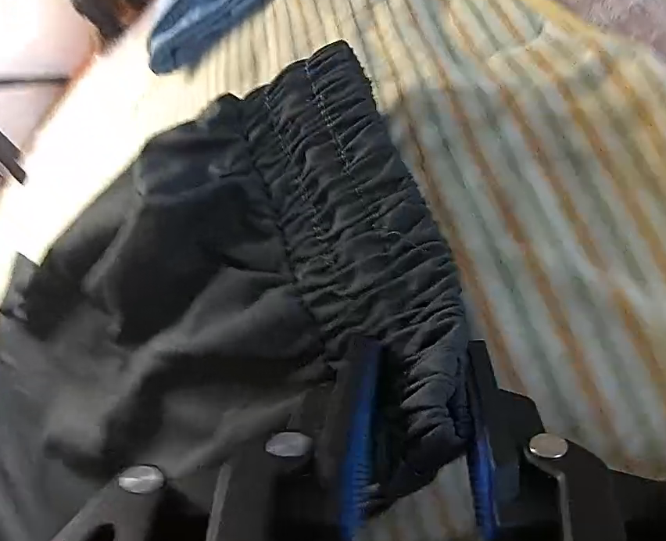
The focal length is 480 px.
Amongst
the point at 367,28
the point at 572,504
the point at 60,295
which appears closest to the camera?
the point at 572,504

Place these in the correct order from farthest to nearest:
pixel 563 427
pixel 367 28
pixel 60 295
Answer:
pixel 60 295, pixel 367 28, pixel 563 427

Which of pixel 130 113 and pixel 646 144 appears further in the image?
pixel 130 113

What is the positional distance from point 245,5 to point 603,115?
256 mm

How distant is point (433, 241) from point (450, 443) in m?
0.058

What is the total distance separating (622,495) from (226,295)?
15.3 centimetres

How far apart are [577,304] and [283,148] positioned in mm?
116

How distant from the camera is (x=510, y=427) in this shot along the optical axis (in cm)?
8.3

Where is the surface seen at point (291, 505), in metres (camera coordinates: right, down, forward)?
(-0.008, 0.038, 0.072)

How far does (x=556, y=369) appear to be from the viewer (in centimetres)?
12.7

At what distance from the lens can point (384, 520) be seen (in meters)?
0.144

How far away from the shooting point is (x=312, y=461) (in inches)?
3.10

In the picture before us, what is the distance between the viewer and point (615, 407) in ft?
0.371

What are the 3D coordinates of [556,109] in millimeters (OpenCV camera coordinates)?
(77, -56, 149)

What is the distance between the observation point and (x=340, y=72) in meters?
0.172

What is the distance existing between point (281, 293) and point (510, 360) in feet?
0.269

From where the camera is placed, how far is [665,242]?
0.381 feet

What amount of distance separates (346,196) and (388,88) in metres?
0.069

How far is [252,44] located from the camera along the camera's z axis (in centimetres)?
27.9

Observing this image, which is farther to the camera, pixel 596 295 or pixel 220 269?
pixel 220 269

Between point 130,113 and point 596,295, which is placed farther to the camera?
point 130,113

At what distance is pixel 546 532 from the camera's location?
64 mm

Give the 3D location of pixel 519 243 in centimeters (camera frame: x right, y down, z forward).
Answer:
(5.9, -0.8, 14.4)
